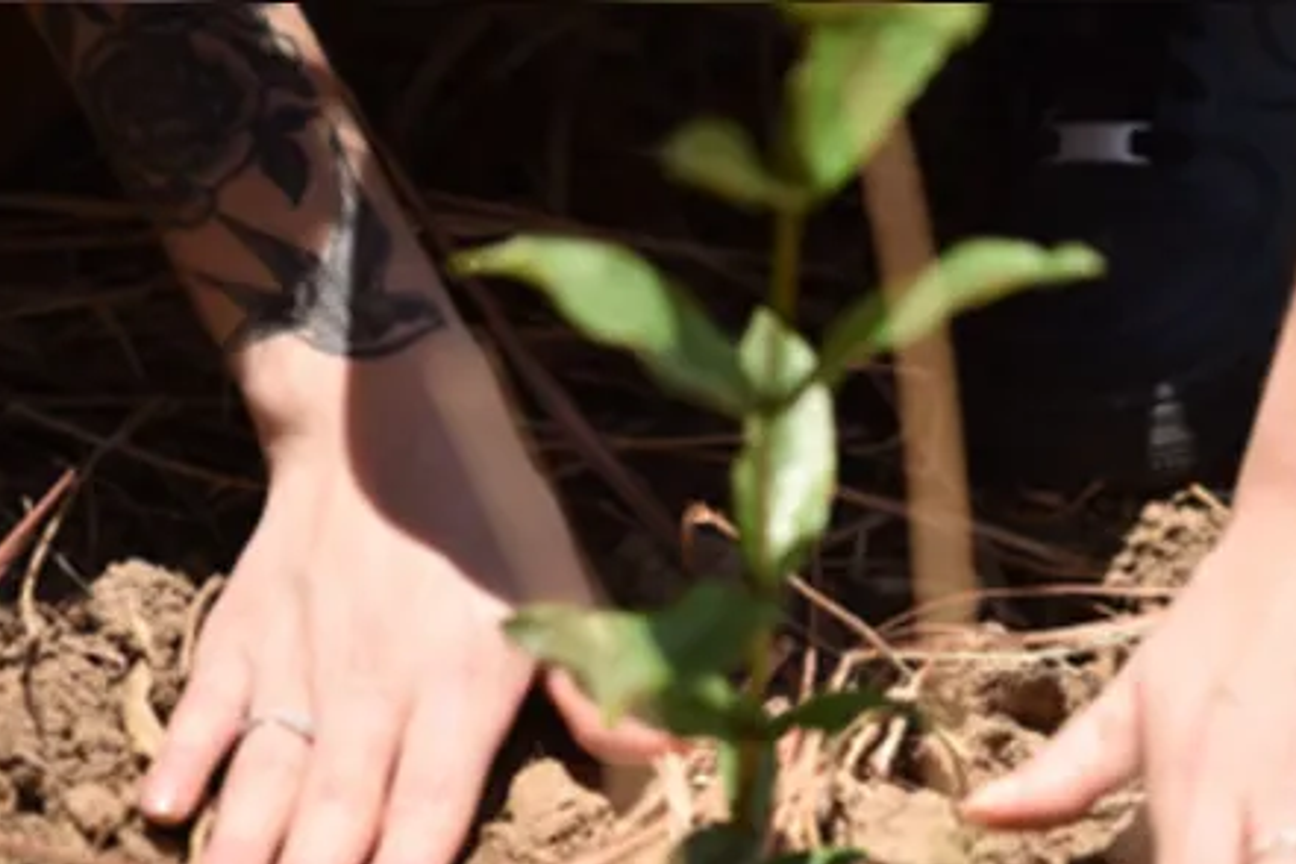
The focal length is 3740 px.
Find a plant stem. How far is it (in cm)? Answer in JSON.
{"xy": [762, 650], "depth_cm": 117.3}
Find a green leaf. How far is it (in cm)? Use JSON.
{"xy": [624, 312], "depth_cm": 109.8}
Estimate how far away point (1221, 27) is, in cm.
159.4
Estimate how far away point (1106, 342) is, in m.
1.498
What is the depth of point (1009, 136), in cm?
158.0
